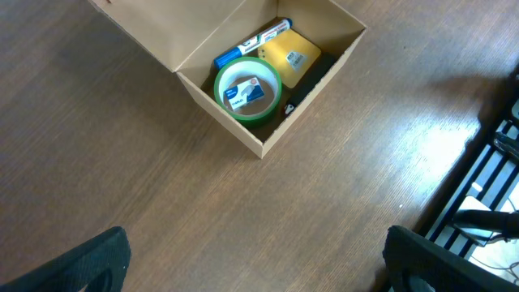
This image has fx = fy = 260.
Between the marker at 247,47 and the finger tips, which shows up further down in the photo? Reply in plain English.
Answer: The finger tips are further down in the photo.
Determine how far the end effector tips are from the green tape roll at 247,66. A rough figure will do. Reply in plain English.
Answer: Straight-line range from the fingertips to the green tape roll: 31 centimetres.
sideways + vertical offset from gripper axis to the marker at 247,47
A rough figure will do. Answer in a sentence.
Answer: Before approaching the marker at 247,47, the arm must first move 2 centimetres to the left and 4 centimetres up.
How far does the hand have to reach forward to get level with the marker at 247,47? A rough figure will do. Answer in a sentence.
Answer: For the fingertips to be even with the marker at 247,47, the arm must advance 32 centimetres.
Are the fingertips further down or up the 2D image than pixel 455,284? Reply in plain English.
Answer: In the 2D image, the fingertips appear further up.
